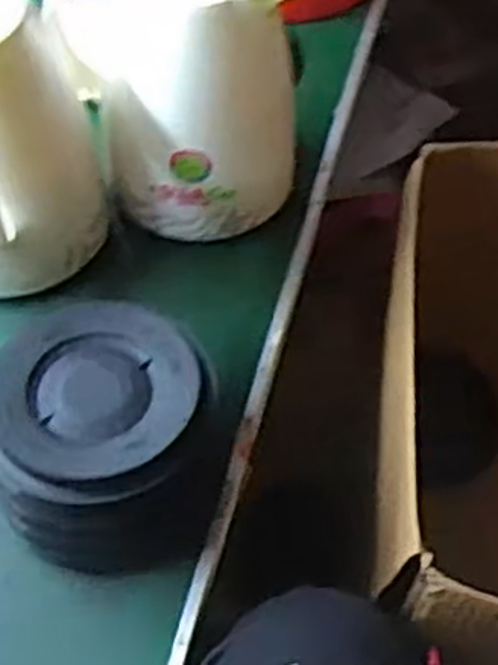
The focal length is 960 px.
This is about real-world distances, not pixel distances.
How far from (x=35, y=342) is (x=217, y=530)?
161mm

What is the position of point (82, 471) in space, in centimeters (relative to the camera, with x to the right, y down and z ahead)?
(-9.1, 7.6, 53.2)

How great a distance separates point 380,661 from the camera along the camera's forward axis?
1.765 feet

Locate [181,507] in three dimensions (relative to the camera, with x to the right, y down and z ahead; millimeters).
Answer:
(-41, 108, 591)

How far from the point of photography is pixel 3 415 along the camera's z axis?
0.551 meters

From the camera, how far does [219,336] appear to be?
0.684 m

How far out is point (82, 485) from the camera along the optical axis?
1.756 ft

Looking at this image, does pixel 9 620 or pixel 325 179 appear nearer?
pixel 9 620

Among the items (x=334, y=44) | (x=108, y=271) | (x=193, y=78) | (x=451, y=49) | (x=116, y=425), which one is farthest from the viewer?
(x=451, y=49)

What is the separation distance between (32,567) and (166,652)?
0.310 feet

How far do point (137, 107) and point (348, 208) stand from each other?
1.864 ft

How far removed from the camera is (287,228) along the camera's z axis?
759mm

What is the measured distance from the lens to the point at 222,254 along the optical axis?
0.751 m

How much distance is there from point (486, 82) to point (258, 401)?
1.262 meters

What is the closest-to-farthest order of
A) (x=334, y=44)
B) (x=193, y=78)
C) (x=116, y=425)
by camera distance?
(x=116, y=425) → (x=193, y=78) → (x=334, y=44)

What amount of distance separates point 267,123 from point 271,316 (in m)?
0.138

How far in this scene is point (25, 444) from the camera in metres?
0.540

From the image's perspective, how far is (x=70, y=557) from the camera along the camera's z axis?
1.880ft

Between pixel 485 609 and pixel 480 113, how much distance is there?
132.1 centimetres

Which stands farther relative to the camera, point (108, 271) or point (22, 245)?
point (108, 271)

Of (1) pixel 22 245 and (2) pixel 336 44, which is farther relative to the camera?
(2) pixel 336 44

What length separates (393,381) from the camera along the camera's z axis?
2.338 feet

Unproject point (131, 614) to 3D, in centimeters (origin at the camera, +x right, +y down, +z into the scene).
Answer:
(-6.8, 16.3, 55.8)
